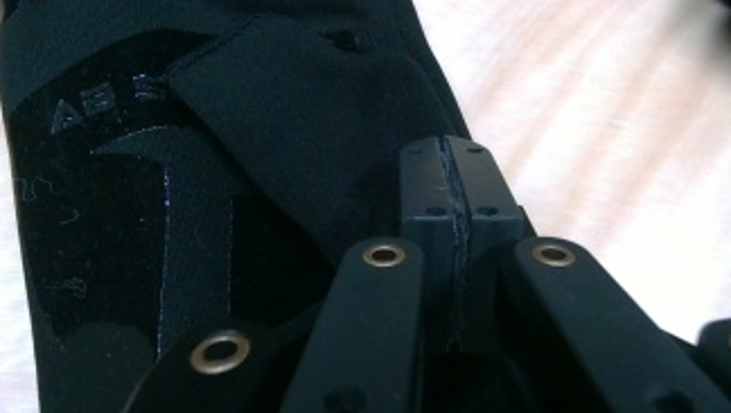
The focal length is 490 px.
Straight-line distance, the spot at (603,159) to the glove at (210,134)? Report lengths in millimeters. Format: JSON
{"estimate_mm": 94}
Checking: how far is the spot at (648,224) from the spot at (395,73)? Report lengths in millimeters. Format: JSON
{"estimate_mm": 71}
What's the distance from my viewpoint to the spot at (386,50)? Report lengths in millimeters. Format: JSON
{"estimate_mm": 114}
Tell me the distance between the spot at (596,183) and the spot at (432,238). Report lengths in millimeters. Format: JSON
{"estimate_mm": 59}
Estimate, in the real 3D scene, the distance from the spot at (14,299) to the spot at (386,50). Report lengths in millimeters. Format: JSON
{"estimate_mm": 91}
